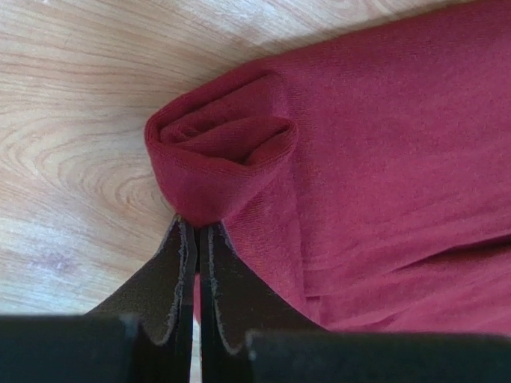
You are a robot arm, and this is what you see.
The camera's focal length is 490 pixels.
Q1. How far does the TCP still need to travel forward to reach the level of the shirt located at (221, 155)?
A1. 0.019 meters ahead.

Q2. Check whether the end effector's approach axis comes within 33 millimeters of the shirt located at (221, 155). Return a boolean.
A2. true

